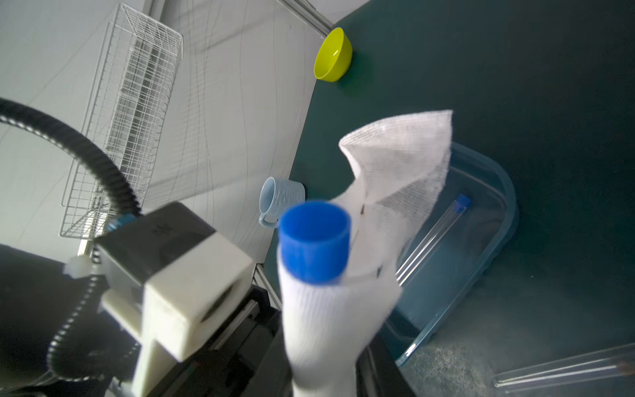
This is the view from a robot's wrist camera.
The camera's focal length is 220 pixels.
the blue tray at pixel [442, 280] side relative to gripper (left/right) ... right
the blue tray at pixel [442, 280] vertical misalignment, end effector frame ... down: 120 millimetres
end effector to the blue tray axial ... 137 millimetres
